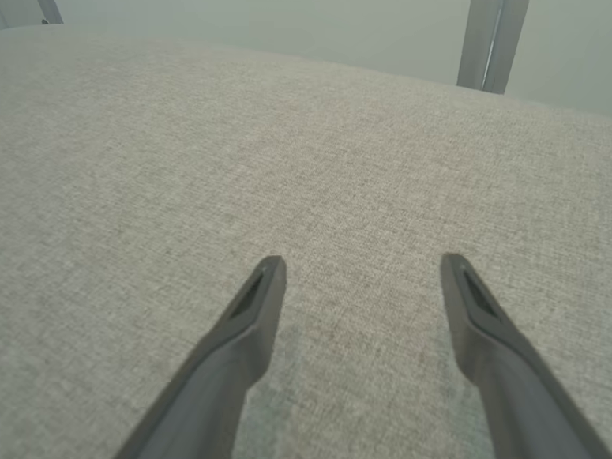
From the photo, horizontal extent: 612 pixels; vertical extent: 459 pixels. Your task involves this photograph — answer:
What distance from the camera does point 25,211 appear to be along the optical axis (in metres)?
0.181

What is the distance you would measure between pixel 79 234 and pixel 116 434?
0.088 m

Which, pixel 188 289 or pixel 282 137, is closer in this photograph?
pixel 188 289

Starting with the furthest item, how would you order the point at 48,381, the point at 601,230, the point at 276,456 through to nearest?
the point at 601,230, the point at 48,381, the point at 276,456

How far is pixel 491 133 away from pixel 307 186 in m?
0.114

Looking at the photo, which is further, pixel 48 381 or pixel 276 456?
pixel 48 381

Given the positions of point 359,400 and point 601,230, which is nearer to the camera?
point 359,400

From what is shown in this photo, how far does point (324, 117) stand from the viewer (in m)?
0.228

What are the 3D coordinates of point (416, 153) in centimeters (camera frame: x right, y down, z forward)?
(5.7, -3.8, 19.3)

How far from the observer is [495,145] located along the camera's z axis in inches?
7.81

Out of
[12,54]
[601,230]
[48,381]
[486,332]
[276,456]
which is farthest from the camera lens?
[12,54]

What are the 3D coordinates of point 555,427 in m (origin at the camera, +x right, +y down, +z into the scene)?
(0.040, 0.032, 0.058)

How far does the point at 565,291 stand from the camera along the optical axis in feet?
0.408

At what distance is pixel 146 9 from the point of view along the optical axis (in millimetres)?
829

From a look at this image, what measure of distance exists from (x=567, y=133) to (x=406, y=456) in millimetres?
206

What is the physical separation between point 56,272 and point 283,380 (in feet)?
0.318

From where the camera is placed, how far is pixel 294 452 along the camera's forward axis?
9.8 cm

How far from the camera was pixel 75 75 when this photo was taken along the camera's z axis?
12.08 inches

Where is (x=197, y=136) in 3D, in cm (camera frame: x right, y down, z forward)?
(-5.7, -5.0, 21.8)

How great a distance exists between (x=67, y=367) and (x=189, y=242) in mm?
56

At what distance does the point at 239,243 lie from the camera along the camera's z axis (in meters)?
0.153

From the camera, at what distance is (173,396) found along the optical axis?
2.68 inches

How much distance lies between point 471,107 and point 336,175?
0.121m
